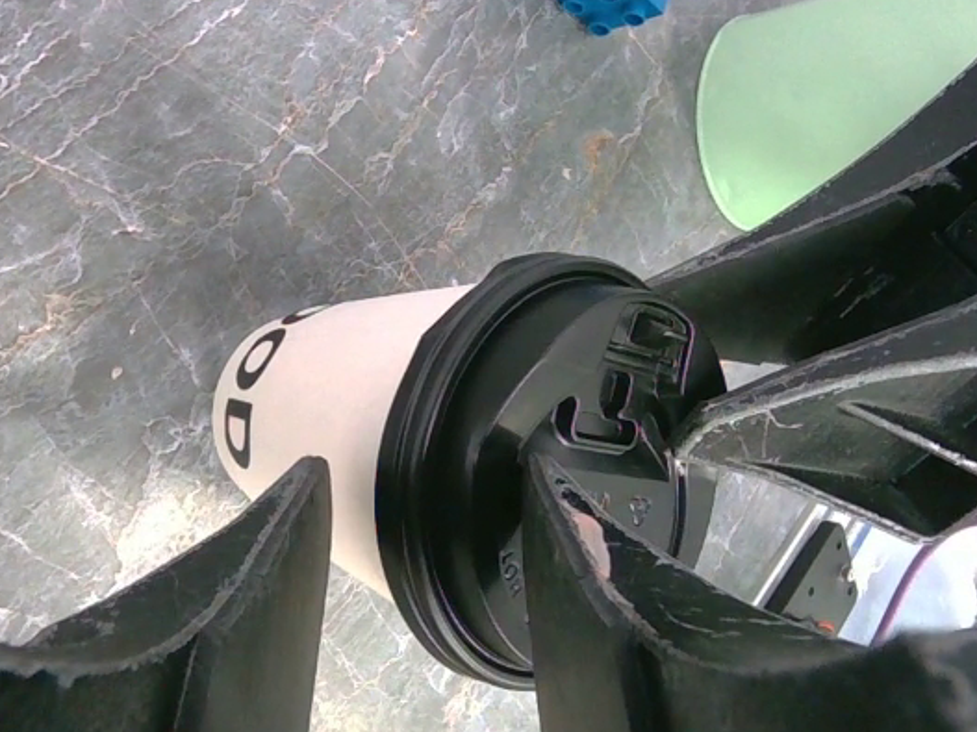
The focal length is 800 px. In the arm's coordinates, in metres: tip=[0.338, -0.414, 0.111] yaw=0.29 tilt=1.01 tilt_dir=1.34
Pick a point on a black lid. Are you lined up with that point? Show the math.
Black lid: pixel (558, 354)
Going straight down, the gripper lands at: (421, 474)
Error right in the image: about 0.018 m
Error up in the image: about 0.022 m
Image right, in the arm's axes = (cos(yaw), sin(yaw)) = (cos(0.29), sin(0.29)) = (0.958, 0.286)
Image up, in the arm's axes = (-sin(yaw), cos(yaw)) = (-0.286, 0.958)
Move = error right * image right + error up * image up = 0.018 * (0.958, 0.286) + 0.022 * (-0.286, 0.958) = (0.011, 0.026) m
Target = tip + move = (0.338, -0.414) + (0.011, 0.026) = (0.349, -0.388) m
Distance to move = sqrt(0.011^2 + 0.026^2) = 0.028 m
Lined up (within 0.02 m)? 0.028 >= 0.02, so no
